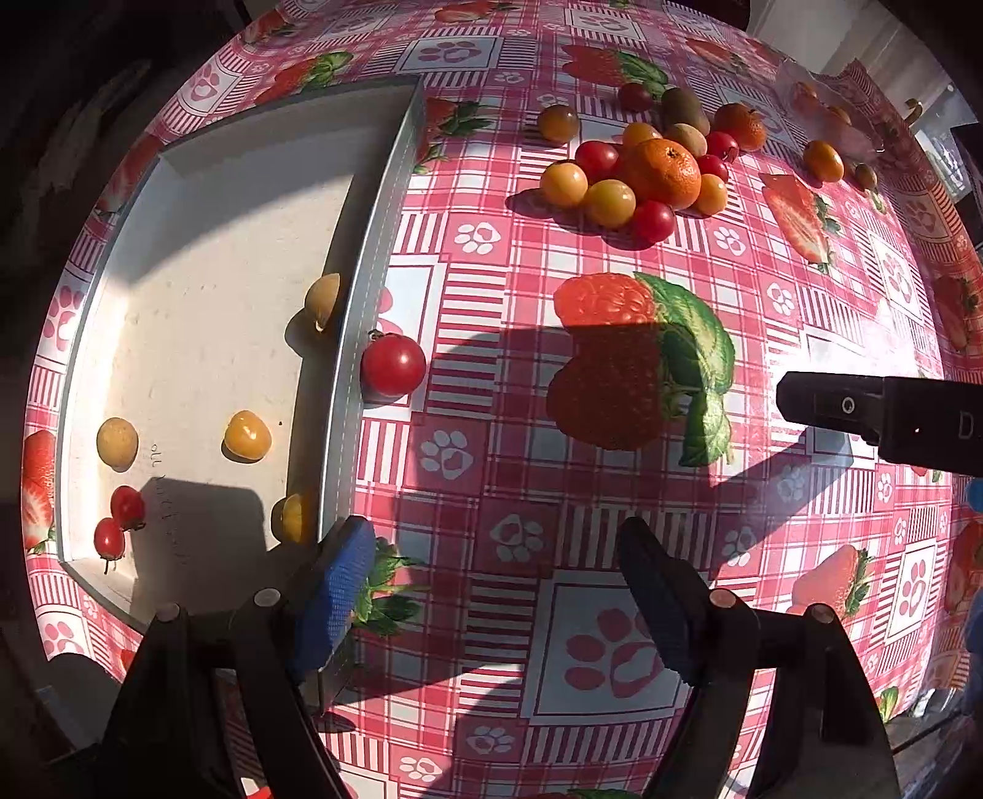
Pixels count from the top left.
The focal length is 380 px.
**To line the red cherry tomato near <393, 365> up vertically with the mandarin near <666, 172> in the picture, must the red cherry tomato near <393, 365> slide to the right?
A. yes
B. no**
A.

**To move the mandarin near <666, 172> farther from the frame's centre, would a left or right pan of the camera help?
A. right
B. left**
B.

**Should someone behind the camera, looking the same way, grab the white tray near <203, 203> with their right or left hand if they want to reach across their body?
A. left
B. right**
B.

